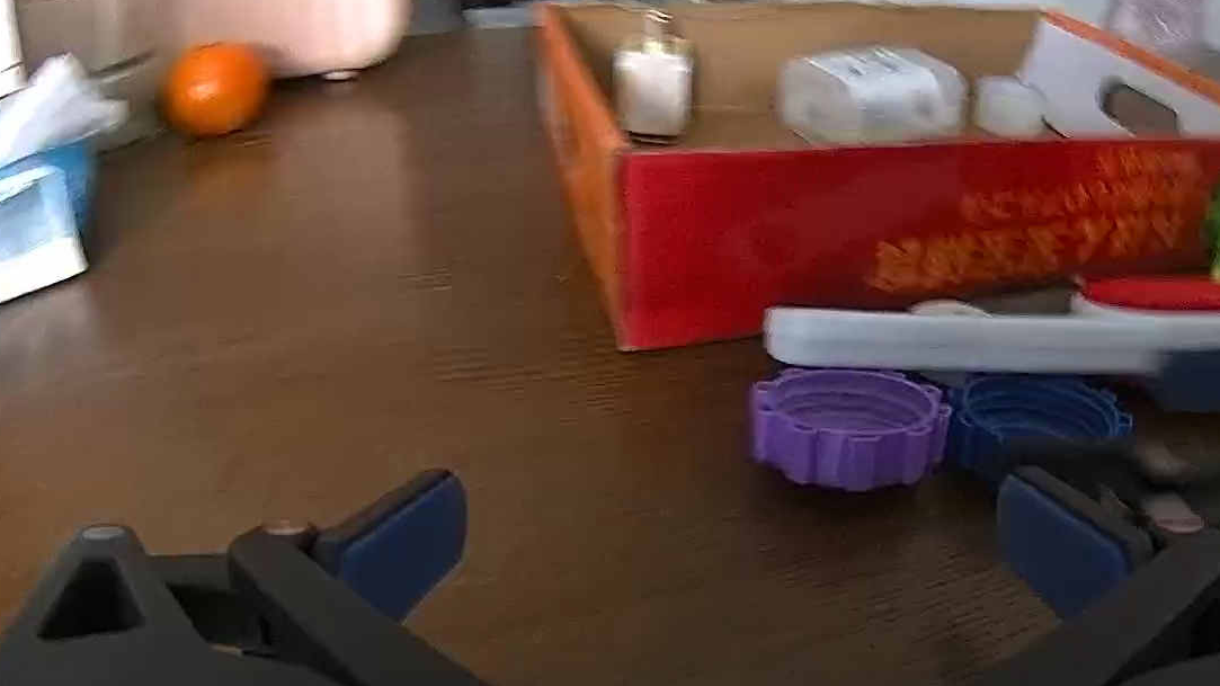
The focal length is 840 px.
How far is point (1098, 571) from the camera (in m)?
0.10
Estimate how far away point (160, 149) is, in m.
0.41
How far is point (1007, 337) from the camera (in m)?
0.24
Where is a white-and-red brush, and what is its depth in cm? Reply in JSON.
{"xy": [967, 335], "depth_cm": 24.5}
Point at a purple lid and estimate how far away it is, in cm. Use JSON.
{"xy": [848, 427], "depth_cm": 21.4}
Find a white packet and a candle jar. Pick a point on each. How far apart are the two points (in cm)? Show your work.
White packet: at (871, 95), depth ~ 41.5 cm
Candle jar: at (653, 87), depth ~ 41.3 cm
Offset across the image ~ 10.9 cm
Depth offset = 41.5 - 41.3 = 0.2 cm
Total distance = sqrt(offset across the image**2 + depth offset**2) = sqrt(10.9**2 + 0.2**2) = 10.9 cm
